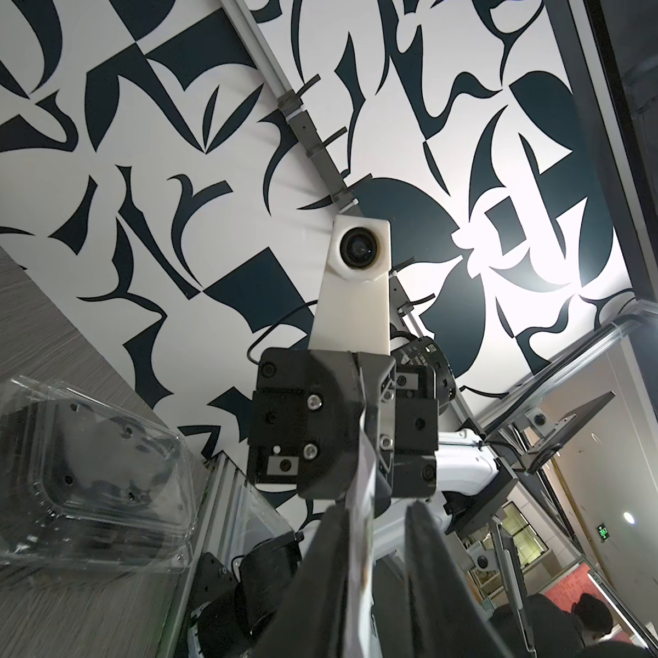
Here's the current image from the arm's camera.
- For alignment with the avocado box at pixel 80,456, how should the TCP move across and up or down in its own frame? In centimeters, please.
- 26 centimeters to the left / 16 centimeters down
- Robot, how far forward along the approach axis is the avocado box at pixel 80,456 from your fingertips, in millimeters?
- about 177 millimeters
